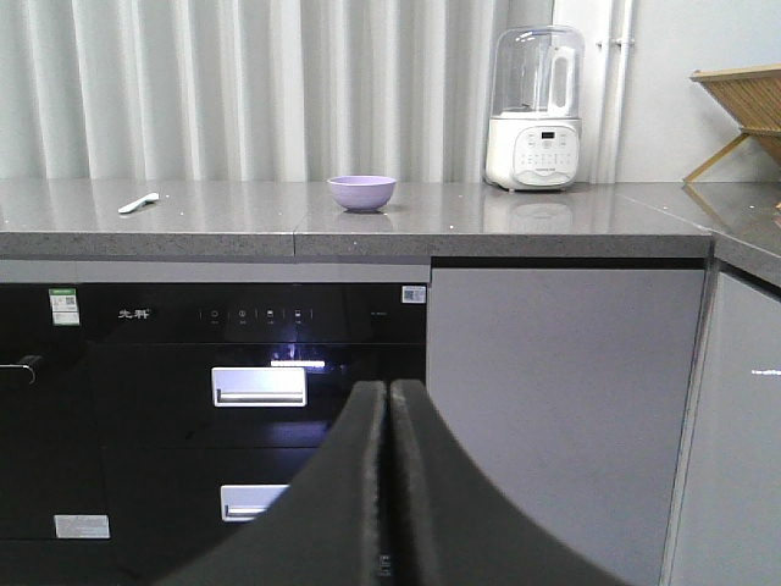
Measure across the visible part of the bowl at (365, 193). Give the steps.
Real size ≈ 11.2 cm
Edges: (332, 193), (392, 193)
Size in pixels = 392 - 332 = 60 px
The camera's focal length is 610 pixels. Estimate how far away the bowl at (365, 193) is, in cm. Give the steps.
Distance from the camera = focal length · real size / size in pixels = 610 · 11.2 / 60 = 113.9 cm
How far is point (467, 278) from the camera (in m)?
1.007
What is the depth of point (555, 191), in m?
1.414
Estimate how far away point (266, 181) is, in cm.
155.9
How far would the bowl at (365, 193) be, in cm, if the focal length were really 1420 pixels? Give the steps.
Distance from the camera = focal length · real size / size in pixels = 1420 · 11.2 / 60 = 265.1 cm
